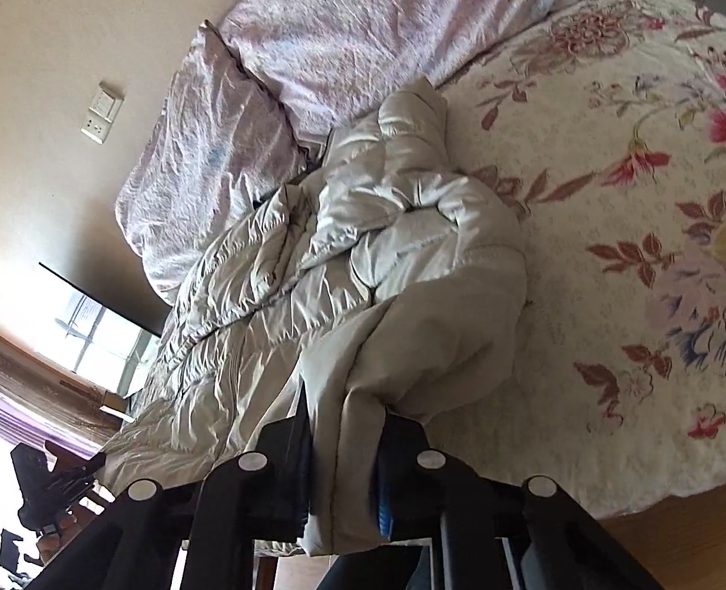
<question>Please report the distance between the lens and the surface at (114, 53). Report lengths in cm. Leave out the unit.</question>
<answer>56.1</answer>
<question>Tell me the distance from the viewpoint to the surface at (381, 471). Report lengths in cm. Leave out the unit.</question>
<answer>7.7</answer>
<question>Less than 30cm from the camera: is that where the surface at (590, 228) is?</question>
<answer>yes</answer>
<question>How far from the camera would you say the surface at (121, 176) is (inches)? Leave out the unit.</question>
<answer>32.1</answer>
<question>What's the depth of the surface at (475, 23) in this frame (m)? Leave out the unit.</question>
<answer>0.335</answer>
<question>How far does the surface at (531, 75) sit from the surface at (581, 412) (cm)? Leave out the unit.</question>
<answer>32.3</answer>
